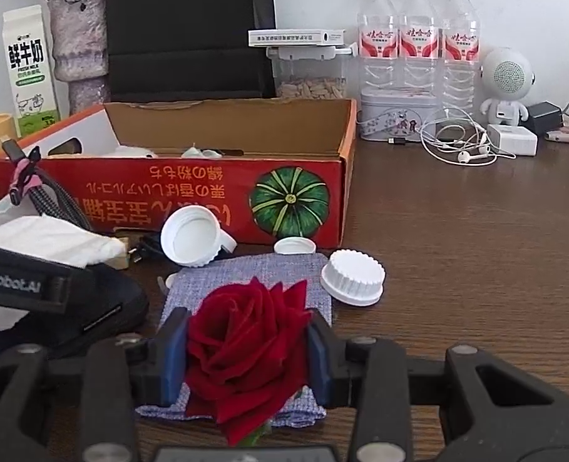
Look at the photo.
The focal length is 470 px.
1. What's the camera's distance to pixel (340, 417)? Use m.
approx. 0.210 m
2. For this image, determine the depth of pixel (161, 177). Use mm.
approx. 350 mm
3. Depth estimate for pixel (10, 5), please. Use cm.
approx. 77.6 cm
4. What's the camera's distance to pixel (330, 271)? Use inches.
approx. 11.6 in
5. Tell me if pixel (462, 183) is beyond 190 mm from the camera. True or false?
true
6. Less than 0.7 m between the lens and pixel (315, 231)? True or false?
true
